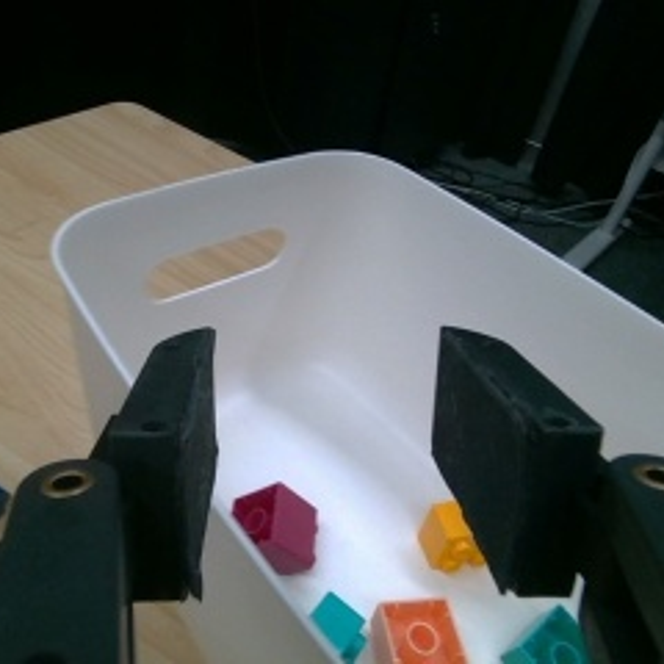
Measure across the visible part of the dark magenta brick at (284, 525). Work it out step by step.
Real span ≈ 4.3 cm
Edge pixels: (257, 490), (314, 565)
Span in the image = √((314 - 257)² + (565 - 490)²) = 94 px
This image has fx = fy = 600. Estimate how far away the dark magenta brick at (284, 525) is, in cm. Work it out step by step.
Depth = focal length · real span / span in the image = 600 · 4.3 / 94 = 27.4 cm
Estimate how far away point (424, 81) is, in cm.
163.8
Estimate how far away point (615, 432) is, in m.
0.254
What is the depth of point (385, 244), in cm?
32.2
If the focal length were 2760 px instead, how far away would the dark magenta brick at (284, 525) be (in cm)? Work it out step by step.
Depth = focal length · real span / span in the image = 2760 · 4.3 / 94 = 126.3 cm
